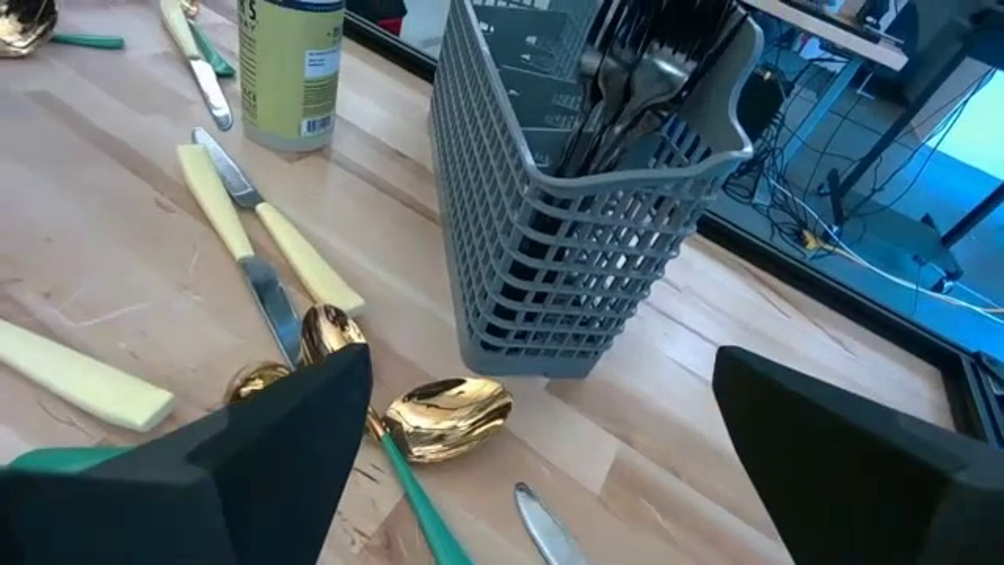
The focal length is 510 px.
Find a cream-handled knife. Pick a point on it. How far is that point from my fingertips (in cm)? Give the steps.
Where the fingertips would meet: at (549, 365), depth: about 10.9 cm
Cream-handled knife: at (134, 405), depth: about 21.2 cm
Forward = object depth - fingertip depth = 21.2 - 10.9 = 10.3 cm
Right of the fingertips: about -16.3 cm
Down from the fingertips: about 3.5 cm
Distance = sqrt(forward^2 + right^2 + down^2) = sqrt(10.3^2 + (-16.3)^2 + 3.5^2) = 19.6 cm
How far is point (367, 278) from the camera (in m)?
0.321
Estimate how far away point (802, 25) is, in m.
1.930
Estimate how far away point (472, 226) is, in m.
0.295
